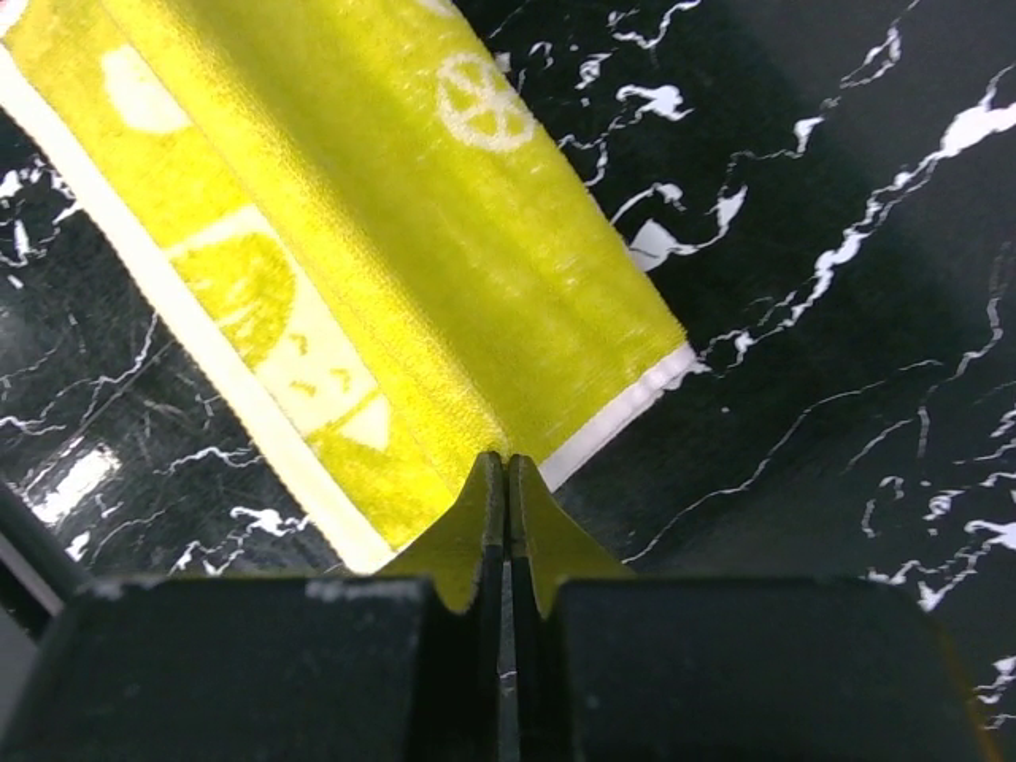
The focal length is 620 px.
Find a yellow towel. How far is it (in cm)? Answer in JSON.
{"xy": [343, 183], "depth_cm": 18.6}
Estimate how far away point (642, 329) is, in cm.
20.4
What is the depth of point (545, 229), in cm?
20.1
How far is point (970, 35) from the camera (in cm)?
19.2
